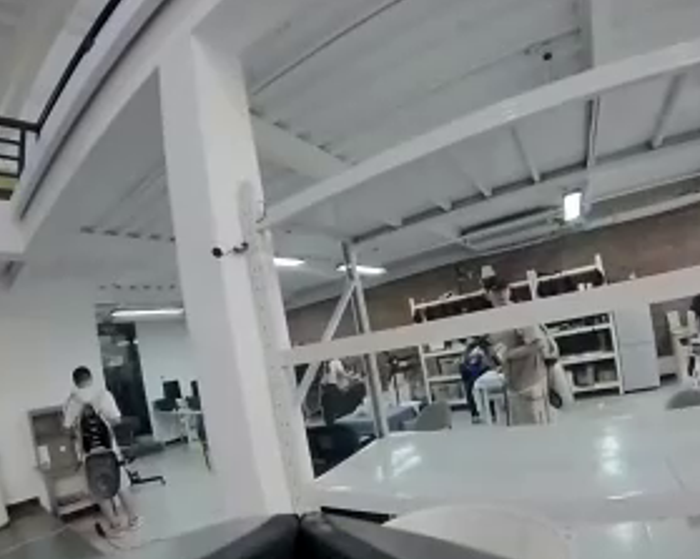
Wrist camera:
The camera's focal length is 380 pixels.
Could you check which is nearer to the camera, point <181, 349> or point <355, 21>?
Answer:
point <355, 21>
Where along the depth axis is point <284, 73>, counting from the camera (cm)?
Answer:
about 193 cm
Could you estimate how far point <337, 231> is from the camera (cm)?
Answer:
about 146 cm
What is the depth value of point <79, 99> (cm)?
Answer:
about 161 cm
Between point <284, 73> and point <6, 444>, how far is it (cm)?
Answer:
about 419 cm
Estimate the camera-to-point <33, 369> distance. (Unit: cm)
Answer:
about 314 cm
